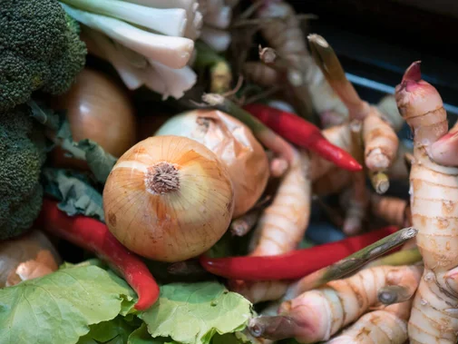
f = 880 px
Not the pixel distance, the real one: how far is the leafy green vegetable at <196, 312> from the red chili pepper at <292, 259>?
A) 45.5 cm B) 7.9 cm C) 14.2 cm D) 25.4 cm
=> B)
I want to know how far point <333, 318> is from the yellow onion at <168, 199>.
A) 22.4 cm B) 12.2 cm C) 6.6 cm
=> B)
How far is the yellow onion at <168, 199> from where the picture was taken?
A) 47.3 cm B) 97.3 cm C) 200.3 cm
=> A)
